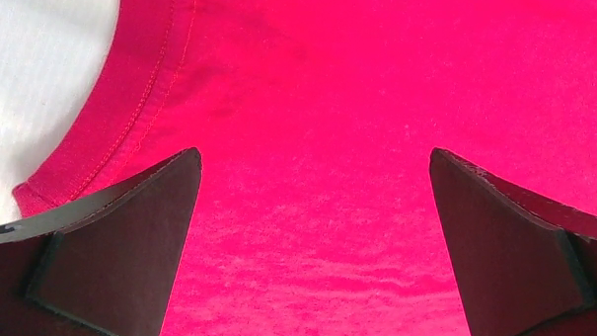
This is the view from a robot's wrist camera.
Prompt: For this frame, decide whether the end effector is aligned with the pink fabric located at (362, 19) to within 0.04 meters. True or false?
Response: True.

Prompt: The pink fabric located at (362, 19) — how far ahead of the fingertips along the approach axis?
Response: Roughly 0.076 meters.

